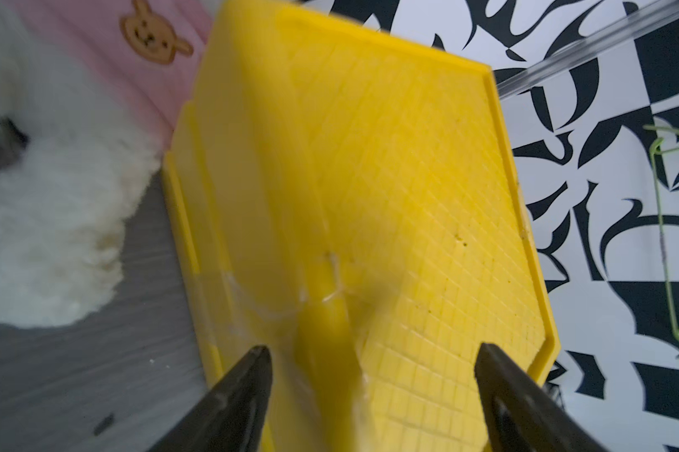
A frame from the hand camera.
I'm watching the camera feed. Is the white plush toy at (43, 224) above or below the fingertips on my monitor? above
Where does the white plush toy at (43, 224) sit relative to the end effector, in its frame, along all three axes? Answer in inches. left: 7.0 inches, up: 0.4 inches and forward: 2.7 inches
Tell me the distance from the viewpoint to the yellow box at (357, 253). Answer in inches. around 4.0 inches
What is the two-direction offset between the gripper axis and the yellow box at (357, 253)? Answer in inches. left: 0.2 inches and up: 1.0 inches
